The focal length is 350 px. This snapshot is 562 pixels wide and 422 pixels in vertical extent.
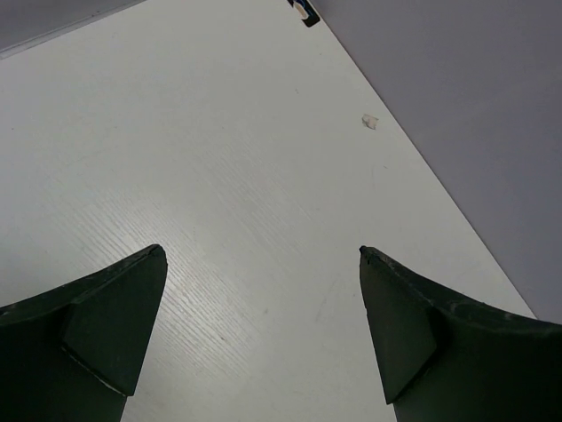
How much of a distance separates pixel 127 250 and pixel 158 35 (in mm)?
225

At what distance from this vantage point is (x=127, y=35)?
0.342 m

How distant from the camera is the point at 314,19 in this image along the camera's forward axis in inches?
19.18

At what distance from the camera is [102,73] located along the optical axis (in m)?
0.322

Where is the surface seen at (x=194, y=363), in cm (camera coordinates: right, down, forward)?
(-7.6, 13.5, 30.4)

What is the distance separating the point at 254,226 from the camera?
366 millimetres

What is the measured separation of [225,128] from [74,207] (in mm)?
168

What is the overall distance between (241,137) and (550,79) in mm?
348

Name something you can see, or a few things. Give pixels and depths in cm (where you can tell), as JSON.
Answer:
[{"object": "small white scrap", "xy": [371, 122], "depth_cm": 50.0}, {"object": "dark tag", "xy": [303, 8]}]

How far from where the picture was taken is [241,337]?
1.087 ft

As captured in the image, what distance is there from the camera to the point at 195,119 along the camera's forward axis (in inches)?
14.16

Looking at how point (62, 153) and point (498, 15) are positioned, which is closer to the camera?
point (62, 153)

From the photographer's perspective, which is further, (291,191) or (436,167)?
(436,167)

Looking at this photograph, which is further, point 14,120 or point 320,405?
point 320,405

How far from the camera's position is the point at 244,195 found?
1.208 feet

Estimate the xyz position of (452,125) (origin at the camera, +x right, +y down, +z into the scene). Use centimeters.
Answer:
(23.7, -11.8, 48.6)

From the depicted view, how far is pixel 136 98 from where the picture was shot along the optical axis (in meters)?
0.333

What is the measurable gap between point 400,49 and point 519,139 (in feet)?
0.626
